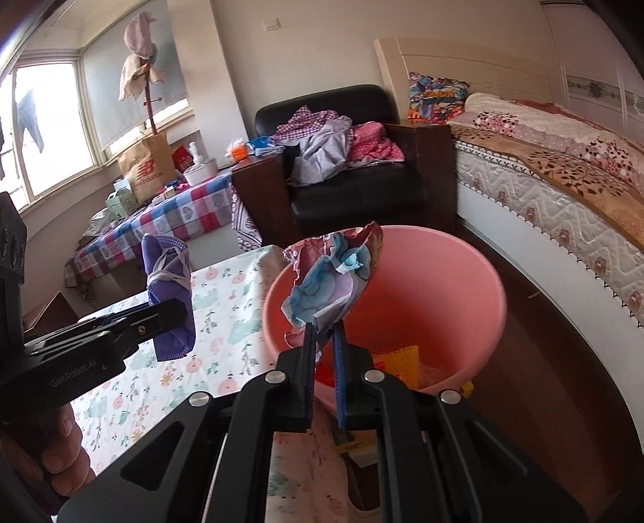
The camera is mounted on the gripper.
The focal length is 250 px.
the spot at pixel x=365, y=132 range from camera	101.3 cm
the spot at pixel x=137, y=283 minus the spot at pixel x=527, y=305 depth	59.6 cm
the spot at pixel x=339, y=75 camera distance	122.9 cm
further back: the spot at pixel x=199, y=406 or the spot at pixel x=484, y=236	the spot at pixel x=484, y=236
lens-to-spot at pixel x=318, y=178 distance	97.7 cm
